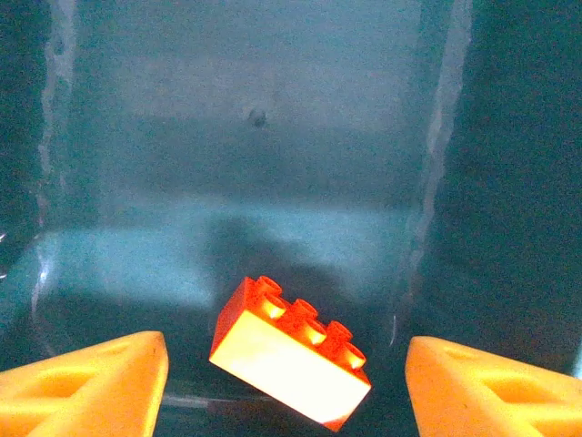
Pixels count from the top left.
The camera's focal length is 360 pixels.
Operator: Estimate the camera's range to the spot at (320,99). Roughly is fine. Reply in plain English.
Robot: Measured from the camera, the spot at (320,99) is 12 cm away.
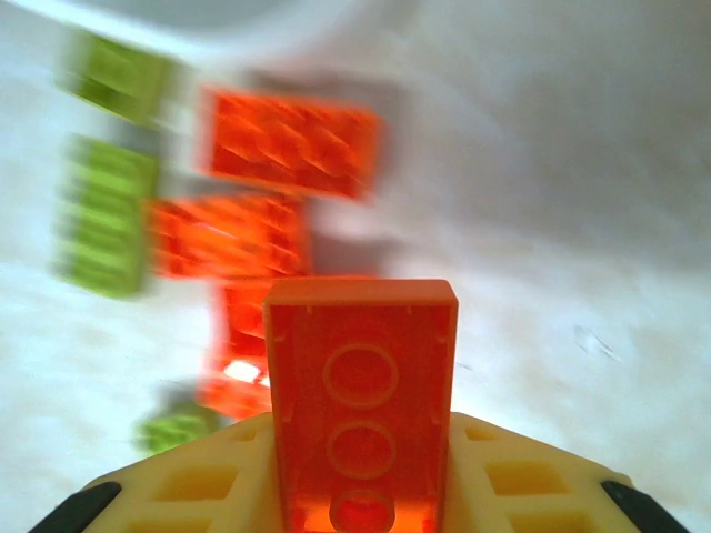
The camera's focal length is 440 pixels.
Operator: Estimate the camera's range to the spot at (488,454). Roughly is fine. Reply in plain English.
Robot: Measured from the camera, the spot at (488,454) is 7 cm away.
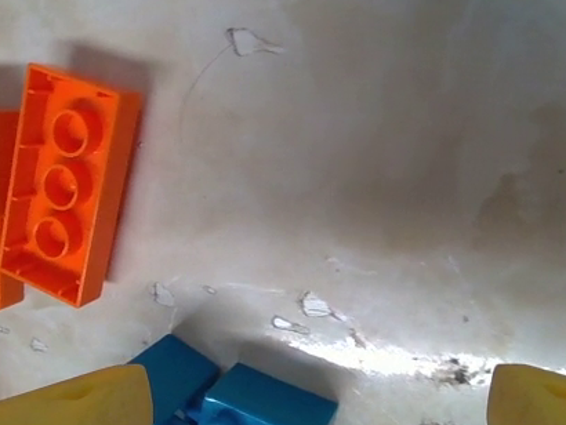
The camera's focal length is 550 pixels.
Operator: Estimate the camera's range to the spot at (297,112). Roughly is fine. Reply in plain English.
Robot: Measured from the camera, the spot at (297,112) is 14 cm away.
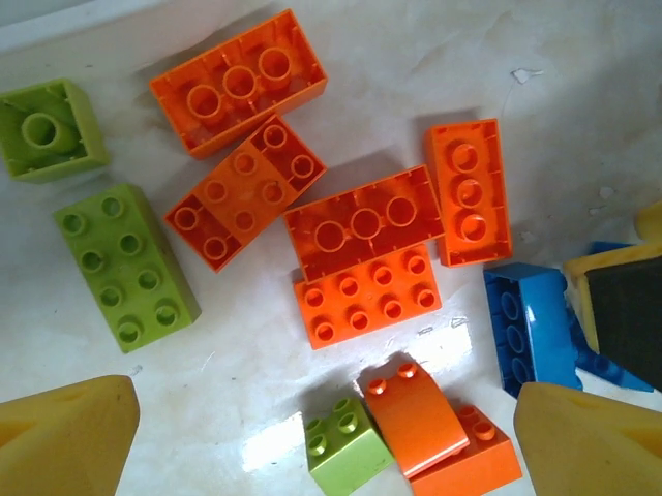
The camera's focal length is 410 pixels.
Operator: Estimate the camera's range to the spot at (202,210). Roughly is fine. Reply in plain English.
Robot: Measured from the camera, the spot at (202,210) is 17 cm away.
